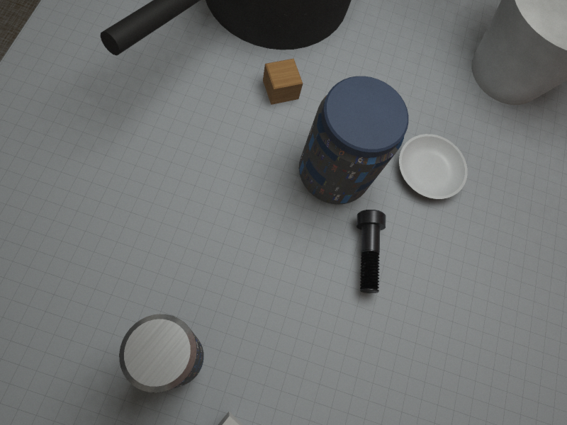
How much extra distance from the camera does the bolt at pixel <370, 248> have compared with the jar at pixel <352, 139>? ~8.2 centimetres.
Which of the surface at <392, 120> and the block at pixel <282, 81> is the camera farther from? The block at pixel <282, 81>.
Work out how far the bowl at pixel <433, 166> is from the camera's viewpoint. ~54.5 centimetres.
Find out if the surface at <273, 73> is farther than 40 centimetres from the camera Yes.
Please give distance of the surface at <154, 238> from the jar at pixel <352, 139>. ~23.0 centimetres.
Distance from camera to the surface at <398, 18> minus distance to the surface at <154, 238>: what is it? ~13.7 centimetres.
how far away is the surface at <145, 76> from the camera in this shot ~54.2 centimetres.
